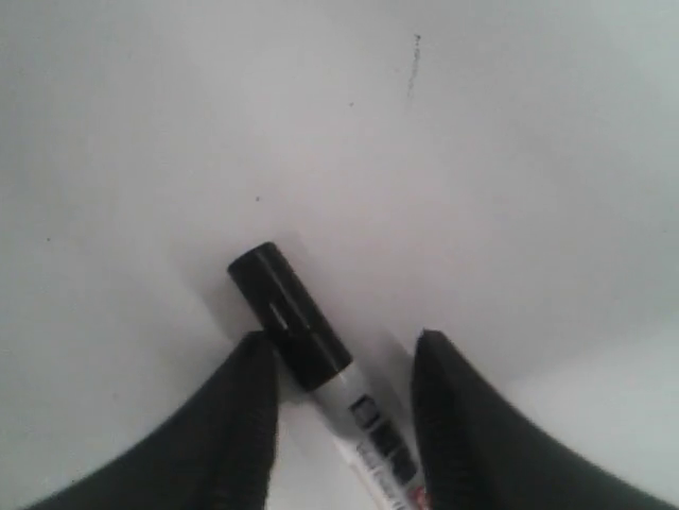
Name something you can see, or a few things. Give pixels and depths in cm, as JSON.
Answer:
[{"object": "black cap", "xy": [281, 308], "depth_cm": 12.9}, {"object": "marker", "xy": [366, 408], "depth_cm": 13.0}]

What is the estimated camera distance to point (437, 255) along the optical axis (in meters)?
0.145

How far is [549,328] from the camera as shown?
0.466ft

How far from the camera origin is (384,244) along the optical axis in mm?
145

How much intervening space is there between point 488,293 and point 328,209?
5.0cm

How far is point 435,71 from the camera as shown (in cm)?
15.1

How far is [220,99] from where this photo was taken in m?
0.147

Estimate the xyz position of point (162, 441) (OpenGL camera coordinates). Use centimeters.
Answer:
(-2.5, -3.0, -7.5)

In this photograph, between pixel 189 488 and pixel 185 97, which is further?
pixel 185 97

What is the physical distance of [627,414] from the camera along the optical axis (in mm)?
138

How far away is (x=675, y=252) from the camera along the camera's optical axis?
0.145 meters

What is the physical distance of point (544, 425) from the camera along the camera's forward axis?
5.43 inches

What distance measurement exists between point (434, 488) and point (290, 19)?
125 millimetres

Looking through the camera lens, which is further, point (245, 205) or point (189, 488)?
point (245, 205)

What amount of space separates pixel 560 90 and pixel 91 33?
135 millimetres

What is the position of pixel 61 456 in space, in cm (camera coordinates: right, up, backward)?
(-7.1, -5.7, -13.5)
